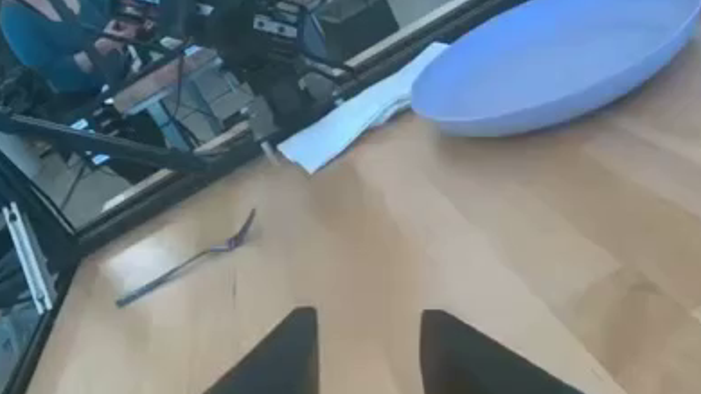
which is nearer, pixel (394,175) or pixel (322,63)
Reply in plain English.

Pixel (394,175).

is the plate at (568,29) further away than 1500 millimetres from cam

Nope.

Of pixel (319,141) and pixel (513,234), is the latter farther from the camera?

Nope.

